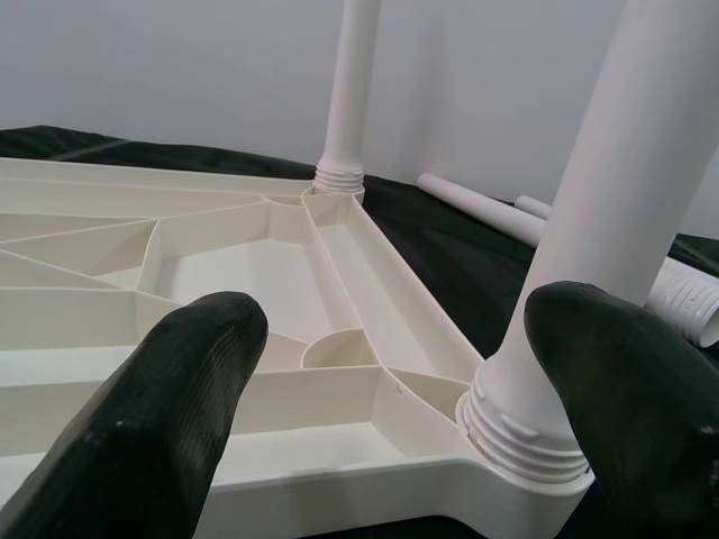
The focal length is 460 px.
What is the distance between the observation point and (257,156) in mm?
630

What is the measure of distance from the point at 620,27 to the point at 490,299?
220 mm

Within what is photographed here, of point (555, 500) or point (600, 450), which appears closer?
point (600, 450)

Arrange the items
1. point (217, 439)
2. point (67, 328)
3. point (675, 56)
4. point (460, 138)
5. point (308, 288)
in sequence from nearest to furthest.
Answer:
1. point (217, 439)
2. point (675, 56)
3. point (67, 328)
4. point (308, 288)
5. point (460, 138)

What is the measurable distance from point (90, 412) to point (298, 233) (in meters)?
0.354

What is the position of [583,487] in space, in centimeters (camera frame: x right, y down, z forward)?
(8.2, 8.3, 16.6)

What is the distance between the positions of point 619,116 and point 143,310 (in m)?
0.236

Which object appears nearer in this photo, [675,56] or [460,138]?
[675,56]

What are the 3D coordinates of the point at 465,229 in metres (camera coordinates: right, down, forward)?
(0.111, -0.036, 0.483)

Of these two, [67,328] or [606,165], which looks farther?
[67,328]

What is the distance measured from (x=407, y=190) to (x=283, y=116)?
196 millimetres

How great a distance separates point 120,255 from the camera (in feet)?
1.020

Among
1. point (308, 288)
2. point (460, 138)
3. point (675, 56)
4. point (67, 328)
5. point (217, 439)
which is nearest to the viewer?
point (217, 439)

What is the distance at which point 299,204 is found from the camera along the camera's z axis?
0.436 m

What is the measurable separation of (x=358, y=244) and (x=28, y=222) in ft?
0.819

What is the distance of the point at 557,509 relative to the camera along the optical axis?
0.164 m

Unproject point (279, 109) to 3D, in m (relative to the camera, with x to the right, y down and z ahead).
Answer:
(-0.110, -0.208, 0.613)

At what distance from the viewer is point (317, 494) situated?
6.13 inches

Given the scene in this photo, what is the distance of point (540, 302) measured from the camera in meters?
0.098

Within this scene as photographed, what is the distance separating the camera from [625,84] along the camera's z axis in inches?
5.25

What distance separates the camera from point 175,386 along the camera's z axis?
0.204ft

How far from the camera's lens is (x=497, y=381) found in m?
0.169

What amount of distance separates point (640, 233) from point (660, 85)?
0.043 meters
